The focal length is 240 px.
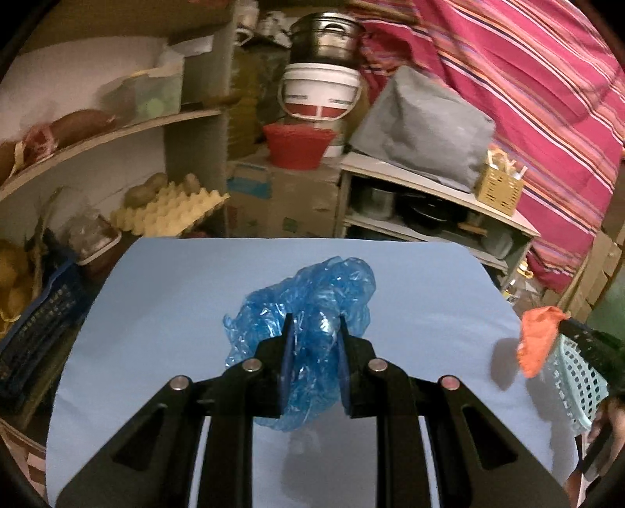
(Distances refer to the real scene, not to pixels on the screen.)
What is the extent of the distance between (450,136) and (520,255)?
1.695 ft

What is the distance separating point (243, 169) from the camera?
2.228 feet

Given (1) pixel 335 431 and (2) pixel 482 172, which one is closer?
(1) pixel 335 431

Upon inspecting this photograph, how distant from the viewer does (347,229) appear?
864mm

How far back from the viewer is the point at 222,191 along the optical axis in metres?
0.700

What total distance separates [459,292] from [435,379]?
194mm

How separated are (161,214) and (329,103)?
675 mm

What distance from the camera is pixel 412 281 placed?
380 mm

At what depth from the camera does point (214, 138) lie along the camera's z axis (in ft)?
1.993

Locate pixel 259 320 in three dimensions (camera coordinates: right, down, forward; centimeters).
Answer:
(-2.9, 3.4, 12.3)

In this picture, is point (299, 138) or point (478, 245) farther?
point (478, 245)

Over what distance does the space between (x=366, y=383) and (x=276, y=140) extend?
0.713m

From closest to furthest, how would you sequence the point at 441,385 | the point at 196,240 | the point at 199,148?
the point at 441,385 → the point at 196,240 → the point at 199,148

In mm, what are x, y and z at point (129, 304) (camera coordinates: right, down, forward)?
(-265, 70, 269)

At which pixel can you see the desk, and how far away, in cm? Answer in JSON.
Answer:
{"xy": [176, 297], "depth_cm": 29.6}

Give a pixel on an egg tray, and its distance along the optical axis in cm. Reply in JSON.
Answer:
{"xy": [168, 211], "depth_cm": 57.6}

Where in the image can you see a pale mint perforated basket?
(578, 375)

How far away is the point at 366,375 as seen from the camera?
7.0 centimetres

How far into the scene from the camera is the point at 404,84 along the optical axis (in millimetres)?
622

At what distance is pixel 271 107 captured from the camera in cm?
86.9
